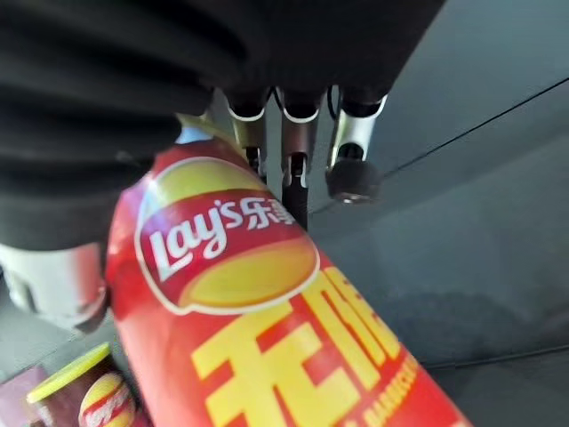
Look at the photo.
Query: please estimate depth for pixel (x=524, y=330)
[centimeters] A rough figure will do. Just the number.
Result: 27
Query: Between pixel (x=344, y=310) and pixel (x=33, y=61), which is nearer the lens?
Result: pixel (x=33, y=61)
Query: Compute the norm of the vector from pixel (x=461, y=84) to pixel (x=33, y=61). [centimeters] A rough figure will do. Just the number.
Result: 31
